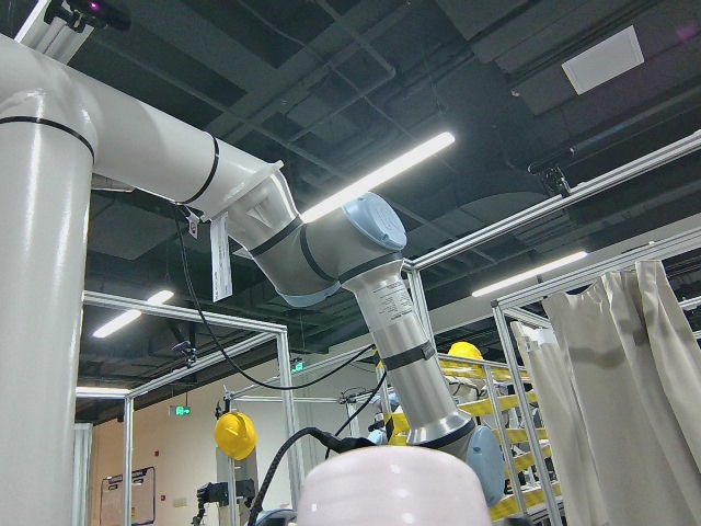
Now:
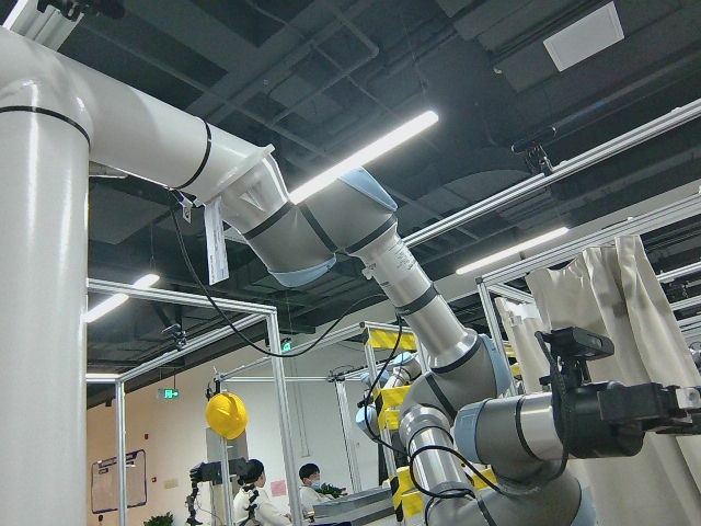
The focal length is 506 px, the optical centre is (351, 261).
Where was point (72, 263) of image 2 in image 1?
[69, 274]
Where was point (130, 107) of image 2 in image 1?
[137, 120]
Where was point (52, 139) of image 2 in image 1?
[54, 150]
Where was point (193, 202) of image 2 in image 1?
[200, 217]
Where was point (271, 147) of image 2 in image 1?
[280, 163]
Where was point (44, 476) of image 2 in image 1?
[25, 499]
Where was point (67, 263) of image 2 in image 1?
[63, 276]
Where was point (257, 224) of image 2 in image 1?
[264, 240]
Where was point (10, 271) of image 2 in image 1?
[3, 283]
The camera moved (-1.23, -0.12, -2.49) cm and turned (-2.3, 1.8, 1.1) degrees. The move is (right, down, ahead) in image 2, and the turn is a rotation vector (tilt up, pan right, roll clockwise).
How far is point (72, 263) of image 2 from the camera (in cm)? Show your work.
Match in image 1: (69, 274)
Lens distortion: small
Without the rotation = (69, 274) rotated by (2.3, -1.8, -1.1) degrees = (48, 259)
Parallax in x = 48 - 72 = -24 px
Pixels from centre = 48 - 351 = -303 px
Depth = (focal length * move right - pixels from centre * move ahead) / parallax = (506 * (-1.23) - (-303) * (-2.49)) / (-24) = (-622.38 - 754.47) / (-24) = -1376.85 / (-24) = 57.4 cm
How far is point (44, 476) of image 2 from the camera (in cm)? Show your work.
Match in image 1: (25, 499)
Lens distortion: small
Without the rotation = (25, 499) rotated by (2.3, -1.8, -1.1) degrees = (13, 486)
Parallax in x = 13 - 44 = -31 px
Pixels from centre = 13 - 351 = -338 px
Depth = (focal length * move right - pixels from centre * move ahead) / parallax = (506 * (-1.23) - (-338) * (-2.49)) / (-31) = (-622.38 - 841.62) / (-31) = -1464 / (-31) = 47.2 cm
